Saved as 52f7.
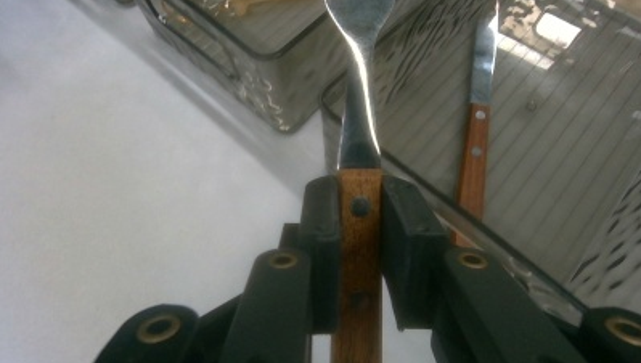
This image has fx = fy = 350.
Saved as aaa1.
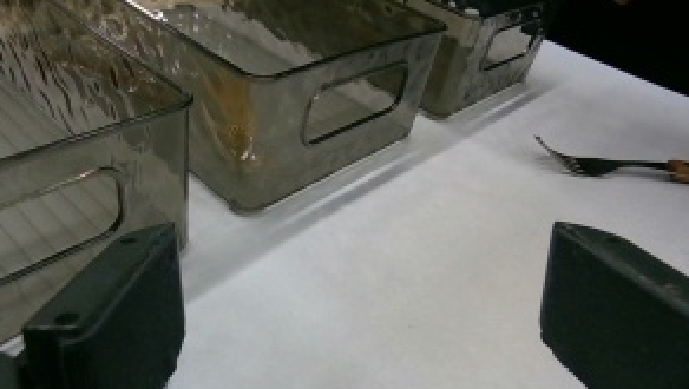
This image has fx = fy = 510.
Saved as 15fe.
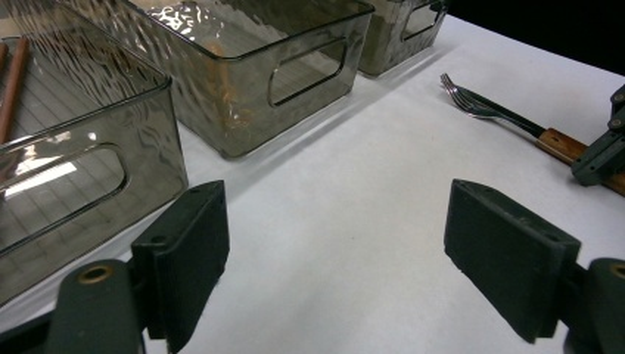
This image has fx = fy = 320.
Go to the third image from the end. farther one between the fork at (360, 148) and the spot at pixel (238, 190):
spot at pixel (238, 190)
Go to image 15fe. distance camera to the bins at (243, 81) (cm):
18
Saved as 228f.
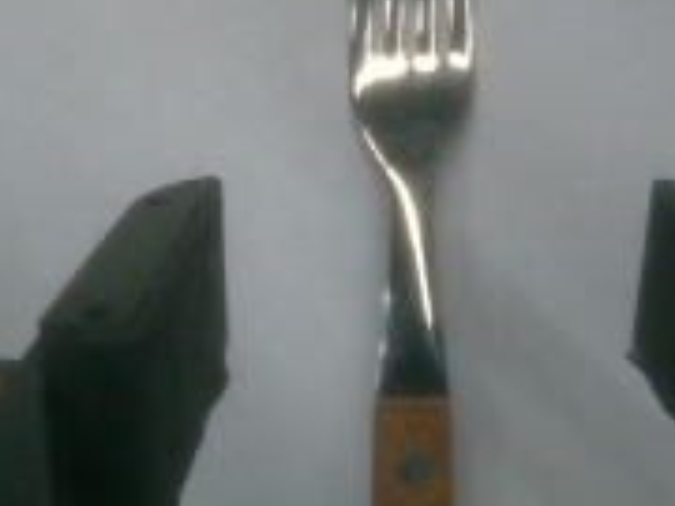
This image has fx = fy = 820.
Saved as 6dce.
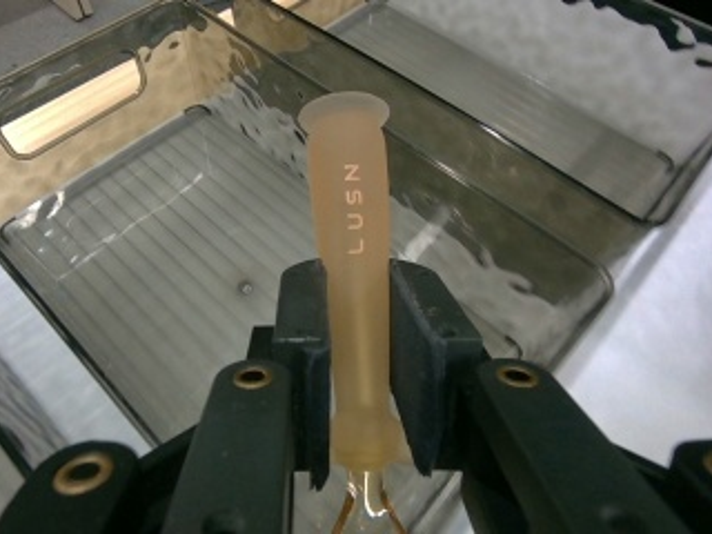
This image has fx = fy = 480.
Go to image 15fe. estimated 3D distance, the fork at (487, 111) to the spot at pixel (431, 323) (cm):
22
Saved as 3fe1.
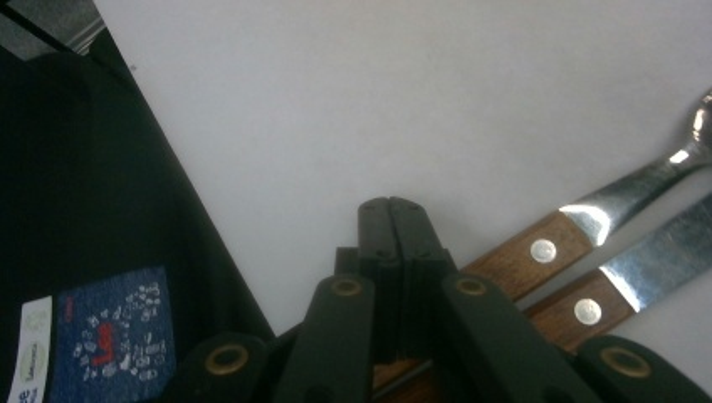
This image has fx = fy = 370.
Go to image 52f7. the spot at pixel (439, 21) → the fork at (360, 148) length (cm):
16
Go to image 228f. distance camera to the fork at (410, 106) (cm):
16
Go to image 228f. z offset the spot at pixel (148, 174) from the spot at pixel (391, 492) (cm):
2
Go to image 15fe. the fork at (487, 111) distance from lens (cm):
30
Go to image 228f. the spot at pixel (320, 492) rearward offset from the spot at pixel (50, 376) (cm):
9
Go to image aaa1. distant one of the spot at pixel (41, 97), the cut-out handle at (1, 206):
spot at pixel (41, 97)
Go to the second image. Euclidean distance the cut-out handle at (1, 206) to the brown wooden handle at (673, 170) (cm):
40
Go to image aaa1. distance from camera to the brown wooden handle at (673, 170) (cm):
37
